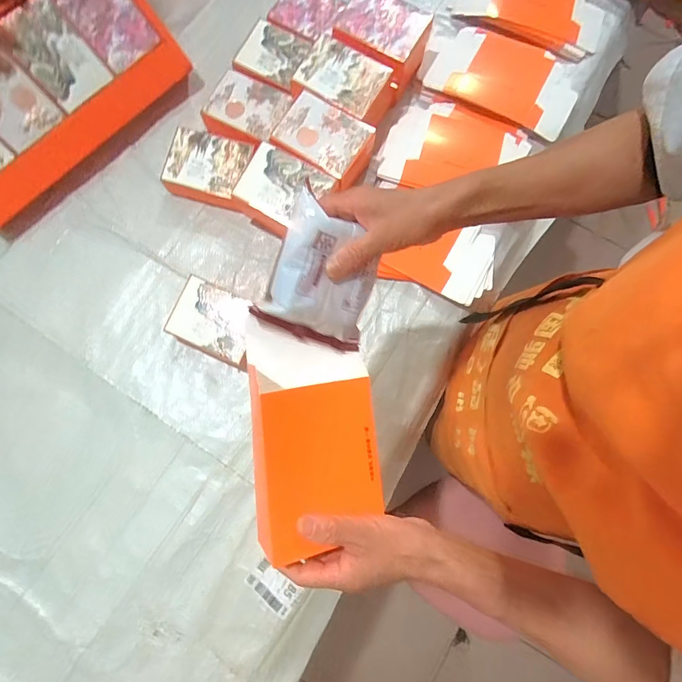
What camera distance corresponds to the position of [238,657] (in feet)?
1.99

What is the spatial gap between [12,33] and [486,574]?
900 mm

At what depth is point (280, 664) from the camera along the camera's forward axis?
615mm

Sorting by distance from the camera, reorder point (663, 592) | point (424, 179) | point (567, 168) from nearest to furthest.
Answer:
point (663, 592) → point (567, 168) → point (424, 179)

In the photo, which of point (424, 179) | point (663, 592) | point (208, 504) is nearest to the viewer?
point (663, 592)

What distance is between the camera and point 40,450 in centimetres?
66.1

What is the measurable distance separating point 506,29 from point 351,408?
0.81 meters

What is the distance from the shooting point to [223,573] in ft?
2.04

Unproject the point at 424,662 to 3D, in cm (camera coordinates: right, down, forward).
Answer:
(26.1, 100.5, 131.3)

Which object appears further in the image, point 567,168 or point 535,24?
point 535,24

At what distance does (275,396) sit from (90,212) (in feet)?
2.00

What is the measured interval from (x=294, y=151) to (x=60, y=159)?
16.21 inches

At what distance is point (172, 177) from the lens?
674 mm

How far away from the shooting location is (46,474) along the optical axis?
0.65m

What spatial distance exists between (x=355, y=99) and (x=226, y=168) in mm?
231

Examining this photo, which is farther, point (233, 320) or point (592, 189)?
point (233, 320)

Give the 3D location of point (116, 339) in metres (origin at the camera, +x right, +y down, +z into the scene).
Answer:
(-0.366, -0.003, 0.685)

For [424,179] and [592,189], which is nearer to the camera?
[592,189]

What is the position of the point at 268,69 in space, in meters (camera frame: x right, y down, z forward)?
(-0.123, -0.461, 0.712)

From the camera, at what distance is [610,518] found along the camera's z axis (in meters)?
0.24

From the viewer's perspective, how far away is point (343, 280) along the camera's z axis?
35.0 cm

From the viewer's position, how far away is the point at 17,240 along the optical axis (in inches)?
27.59

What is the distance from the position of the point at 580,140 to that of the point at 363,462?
1.041 feet
